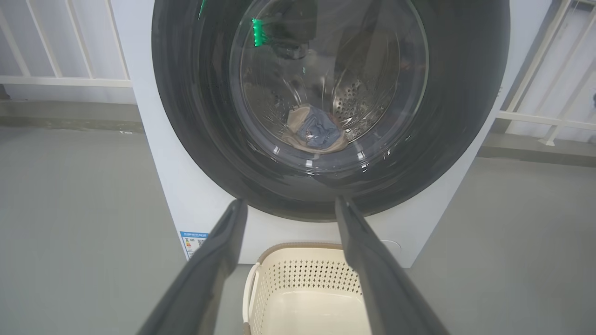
Please give distance of the spot at 304,166 from the clothes at 315,135.
(1) 2.9 in
(2) 1.6 in
(3) 5.2 in
(4) 0.9 in
-> 1
Looking from the camera, how much further away is the spot at 540,265 than the spot at 249,194?
(1) 2.0 in
(2) 10.2 in
(3) 3.5 in
(4) 6.0 in
-> 2
What's the camera depth reading for the spot at 304,166?
(1) 26.2 in
(2) 39.4 in
(3) 17.4 in
-> 3
What distance is there between the spot at 162,76 and the spot at 249,194?
(1) 15.8 in
(2) 28.0 in
(3) 8.9 in
-> 3
In three-dimensional space, how far apart are the spot at 497,318 and the spot at 91,165?
(1) 90.4 in
(2) 37.7 in
(3) 58.4 in
-> 3
